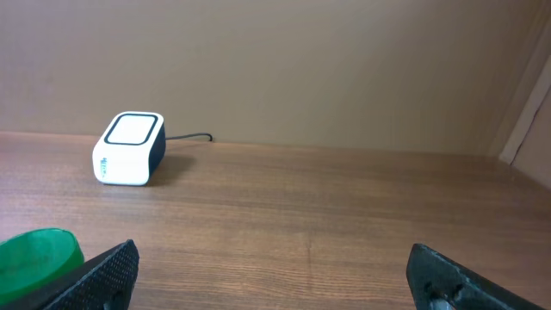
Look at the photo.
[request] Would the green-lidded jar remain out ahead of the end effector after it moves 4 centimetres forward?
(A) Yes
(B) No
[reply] A
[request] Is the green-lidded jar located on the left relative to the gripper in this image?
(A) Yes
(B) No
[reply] A
